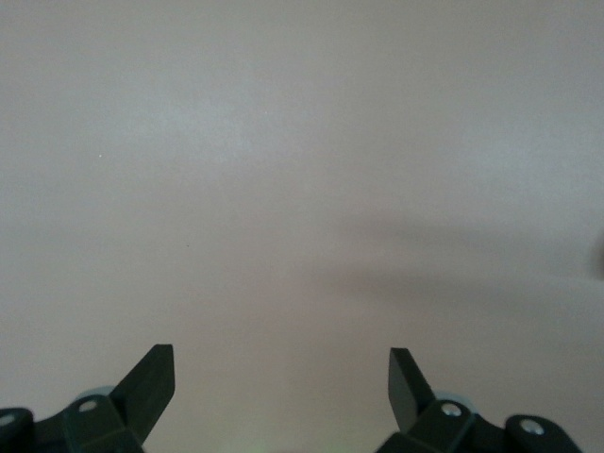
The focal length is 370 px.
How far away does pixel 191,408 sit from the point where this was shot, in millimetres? about 677 mm
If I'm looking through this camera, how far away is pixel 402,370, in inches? about 5.2 in
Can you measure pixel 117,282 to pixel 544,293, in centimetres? about 74.1 cm
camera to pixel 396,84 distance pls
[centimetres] about 57.8 cm
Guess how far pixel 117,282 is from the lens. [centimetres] about 64.5 cm
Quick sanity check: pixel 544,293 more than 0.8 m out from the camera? no
